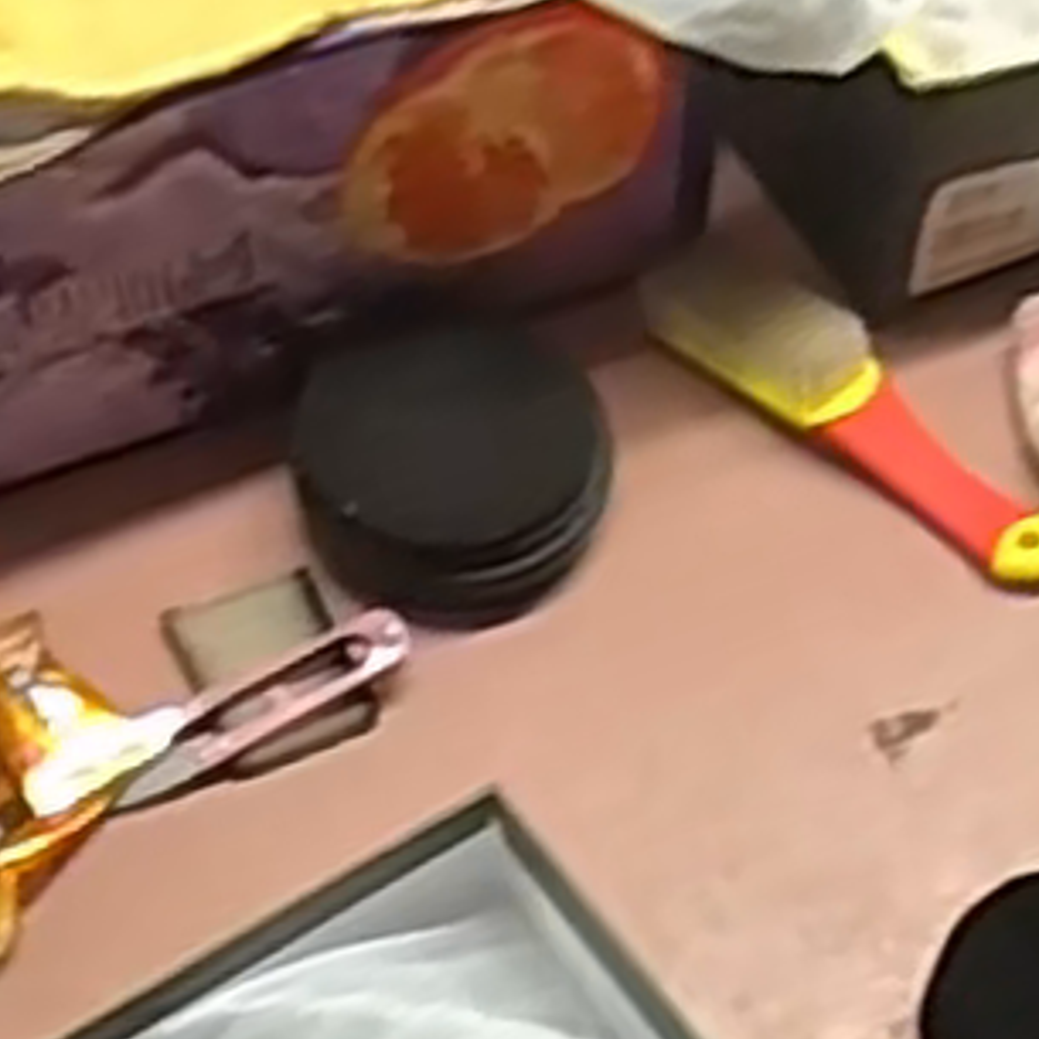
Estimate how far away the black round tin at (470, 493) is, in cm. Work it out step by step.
Edges: (290, 472), (613, 472)
Real size ≈ 9.6 cm
Size in the image = 613 − 290 = 323 px
Focal length ≈ 2370 px
Depth = focal length × real size / size in the image = 2370 × 9.6 / 323 = 70.4 cm
